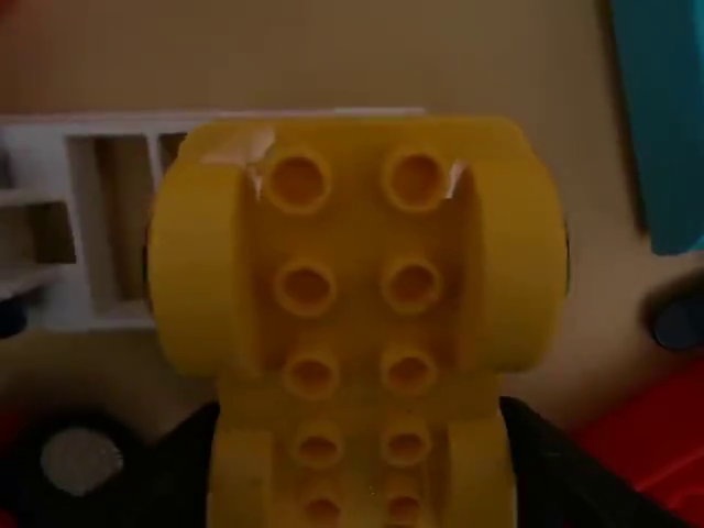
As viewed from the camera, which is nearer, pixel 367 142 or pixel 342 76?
pixel 367 142

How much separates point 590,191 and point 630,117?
0.65 inches

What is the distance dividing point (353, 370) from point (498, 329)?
25mm

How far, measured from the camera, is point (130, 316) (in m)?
0.09

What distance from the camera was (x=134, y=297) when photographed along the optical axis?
0.09 meters

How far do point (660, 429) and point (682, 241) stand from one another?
4.0 cm

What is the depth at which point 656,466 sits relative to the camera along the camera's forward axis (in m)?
0.09

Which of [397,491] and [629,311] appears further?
[629,311]

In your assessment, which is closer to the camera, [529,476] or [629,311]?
[529,476]

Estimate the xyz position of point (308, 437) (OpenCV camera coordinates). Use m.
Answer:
(-0.009, 0.029, 0.074)

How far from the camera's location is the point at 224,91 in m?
0.09

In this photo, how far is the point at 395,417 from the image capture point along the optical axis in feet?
0.24

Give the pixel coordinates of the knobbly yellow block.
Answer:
[356,334]

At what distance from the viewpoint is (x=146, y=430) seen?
103 mm

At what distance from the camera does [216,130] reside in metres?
0.06

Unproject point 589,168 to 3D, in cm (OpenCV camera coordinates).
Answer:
(4.9, -2.1, 9.1)

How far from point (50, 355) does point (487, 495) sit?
0.325ft

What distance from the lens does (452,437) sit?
0.07m
